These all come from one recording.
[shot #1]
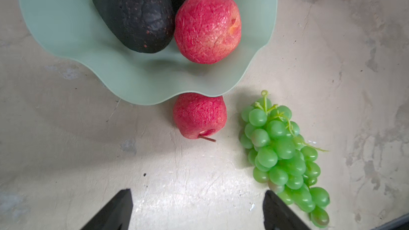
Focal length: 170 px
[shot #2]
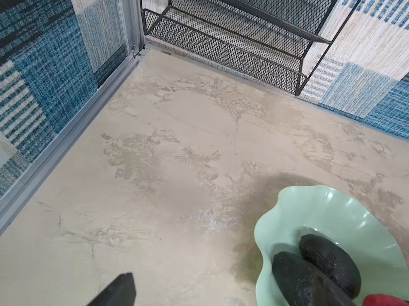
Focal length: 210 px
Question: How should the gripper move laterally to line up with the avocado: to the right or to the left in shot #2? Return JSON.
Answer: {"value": "right"}

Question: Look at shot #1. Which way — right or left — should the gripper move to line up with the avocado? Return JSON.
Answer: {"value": "left"}

